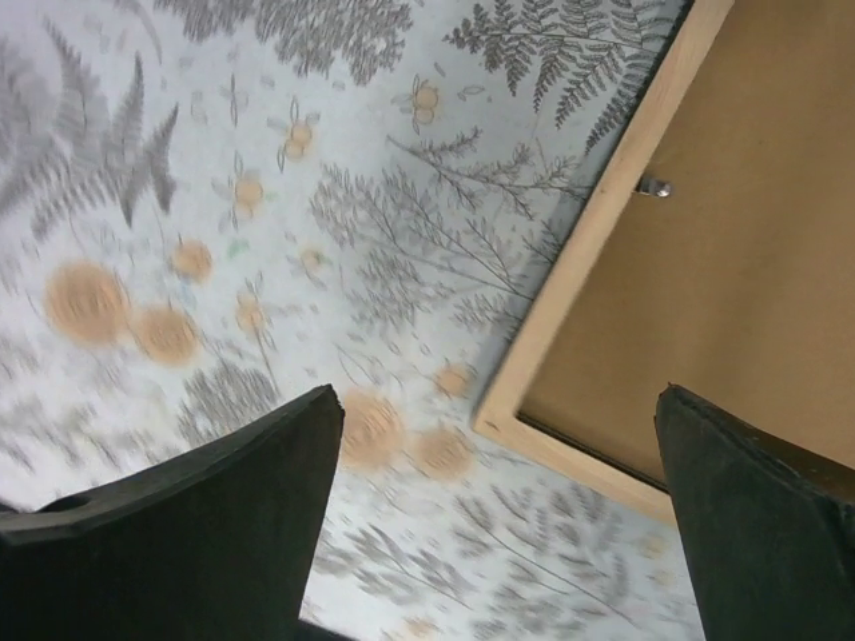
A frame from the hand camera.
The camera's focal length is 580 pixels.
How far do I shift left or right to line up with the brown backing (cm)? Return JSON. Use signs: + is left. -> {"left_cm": -15.9}
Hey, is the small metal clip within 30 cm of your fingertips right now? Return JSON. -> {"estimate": true}
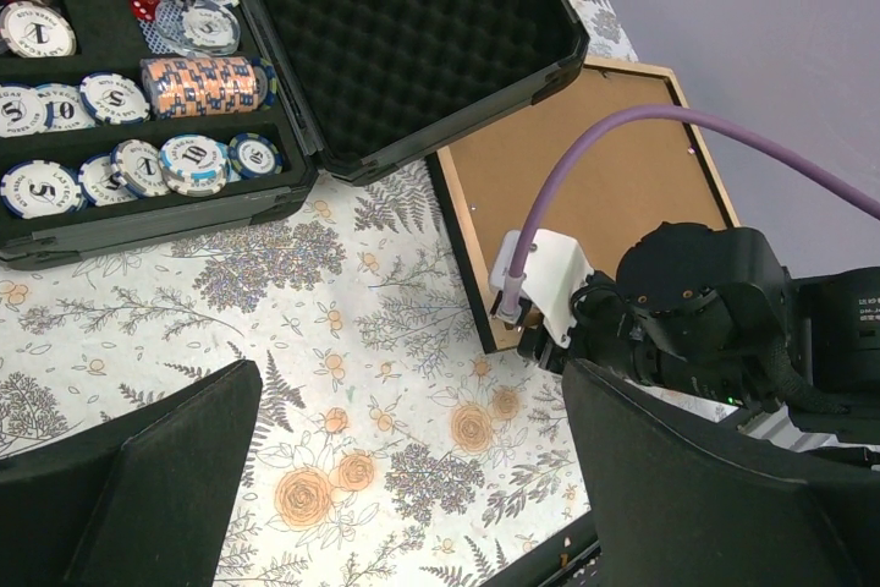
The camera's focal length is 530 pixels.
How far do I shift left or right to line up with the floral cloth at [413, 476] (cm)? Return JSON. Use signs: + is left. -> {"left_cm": 0.4}
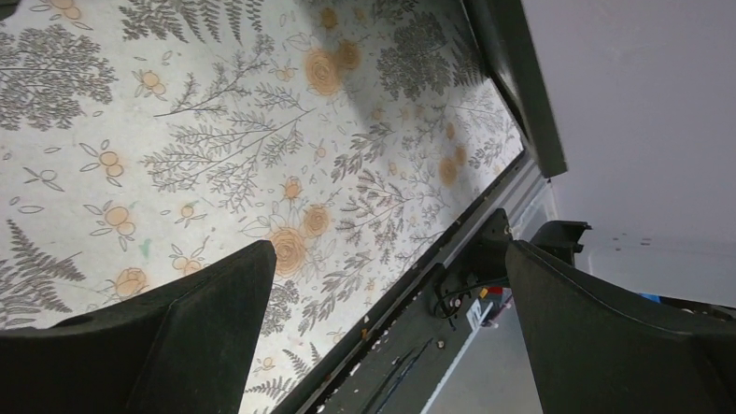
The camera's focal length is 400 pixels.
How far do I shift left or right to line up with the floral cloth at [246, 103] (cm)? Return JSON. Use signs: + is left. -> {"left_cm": 12.1}
